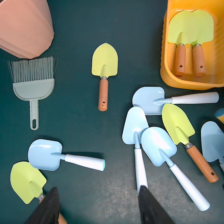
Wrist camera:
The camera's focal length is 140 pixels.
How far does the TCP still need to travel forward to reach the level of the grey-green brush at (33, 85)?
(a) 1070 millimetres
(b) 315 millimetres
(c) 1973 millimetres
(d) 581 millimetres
b
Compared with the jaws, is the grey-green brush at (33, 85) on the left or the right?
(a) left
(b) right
a
